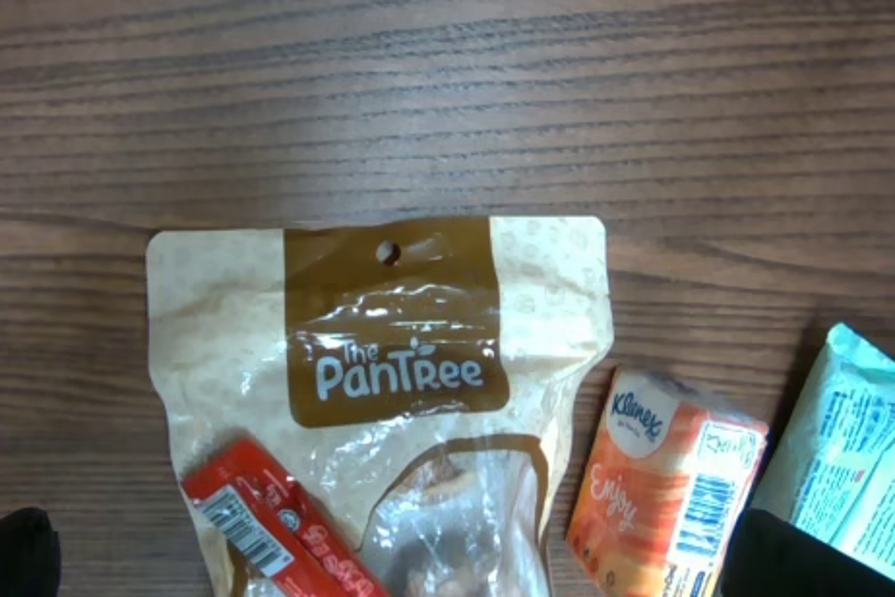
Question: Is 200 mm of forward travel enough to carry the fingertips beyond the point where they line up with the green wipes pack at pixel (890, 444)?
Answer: Yep.

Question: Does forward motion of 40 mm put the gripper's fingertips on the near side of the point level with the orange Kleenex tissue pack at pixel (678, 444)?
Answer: Yep.

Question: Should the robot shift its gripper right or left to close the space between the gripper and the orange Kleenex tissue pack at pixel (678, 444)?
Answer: Right.

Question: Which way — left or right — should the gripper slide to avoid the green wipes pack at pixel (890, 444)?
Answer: Left.

